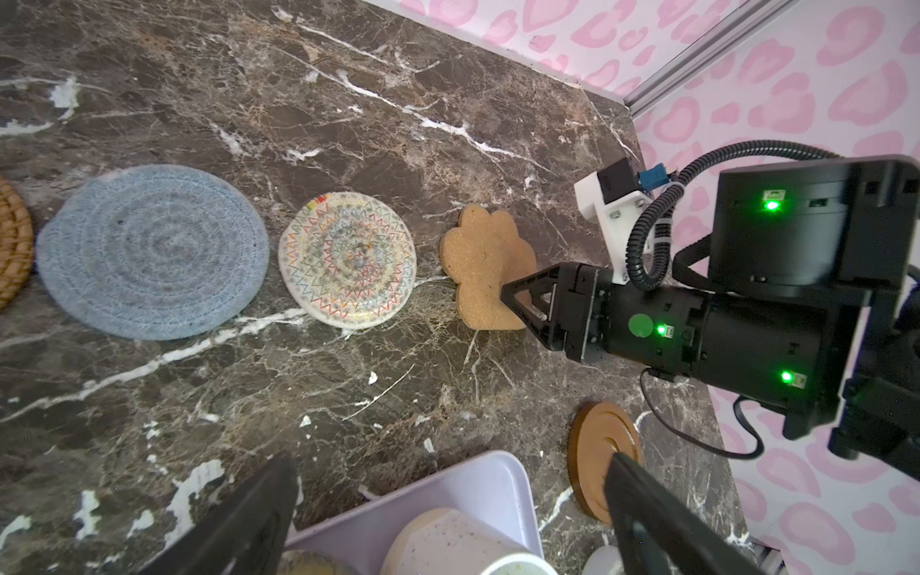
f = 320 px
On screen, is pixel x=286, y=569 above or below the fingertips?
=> below
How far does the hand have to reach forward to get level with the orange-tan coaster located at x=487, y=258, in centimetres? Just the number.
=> 23.7
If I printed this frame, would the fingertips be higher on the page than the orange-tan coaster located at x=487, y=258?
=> no
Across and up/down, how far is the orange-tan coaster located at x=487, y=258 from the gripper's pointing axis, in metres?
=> right: 0.043; down: 0.032
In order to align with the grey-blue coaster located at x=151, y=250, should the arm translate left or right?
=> left
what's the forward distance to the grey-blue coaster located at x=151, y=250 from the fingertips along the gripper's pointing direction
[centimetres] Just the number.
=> 12.4
